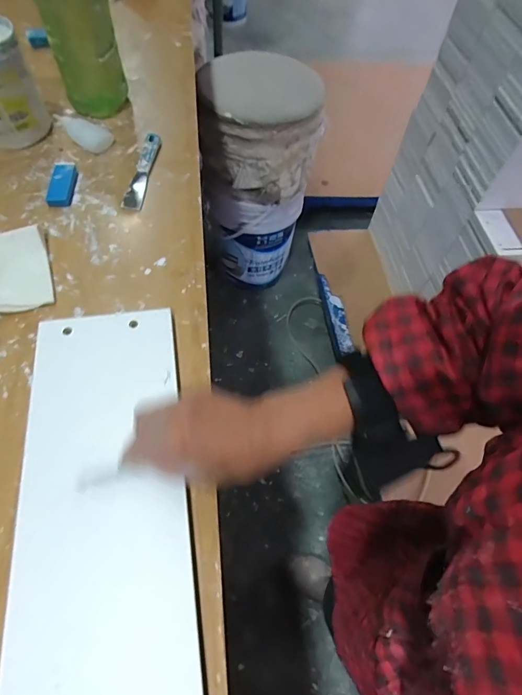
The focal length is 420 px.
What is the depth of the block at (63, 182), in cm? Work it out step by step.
Opposite edges: (68, 162), (56, 207)
Physical size across the view ≈ 5.9 cm
Size in the image = √((68 - 56)² + (207 - 162)²) = 47 px
Depth = focal length × physical size / size in the image = 420 × 5.9 / 47 = 52.7 cm
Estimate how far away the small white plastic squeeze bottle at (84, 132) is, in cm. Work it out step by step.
Opposite edges: (55, 117), (114, 140)
Physical size across the view ≈ 8.8 cm
Size in the image = √((114 - 55)² + (140 - 117)²) = 63 px
Depth = focal length × physical size / size in the image = 420 × 8.8 / 63 = 58.7 cm
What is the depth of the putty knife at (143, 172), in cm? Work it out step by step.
Opposite edges: (155, 133), (129, 210)
Physical size across the view ≈ 10.8 cm
Size in the image = √((155 - 129)² + (210 - 133)²) = 81 px
Depth = focal length × physical size / size in the image = 420 × 10.8 / 81 = 56.0 cm
